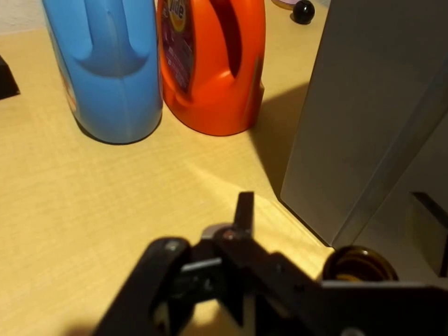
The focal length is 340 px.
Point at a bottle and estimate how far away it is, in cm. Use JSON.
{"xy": [102, 31], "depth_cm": 31.9}
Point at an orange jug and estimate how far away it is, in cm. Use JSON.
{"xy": [210, 29], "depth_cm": 39.5}
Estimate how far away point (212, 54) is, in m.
0.41
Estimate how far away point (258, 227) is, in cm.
39.2
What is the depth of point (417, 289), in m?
0.10
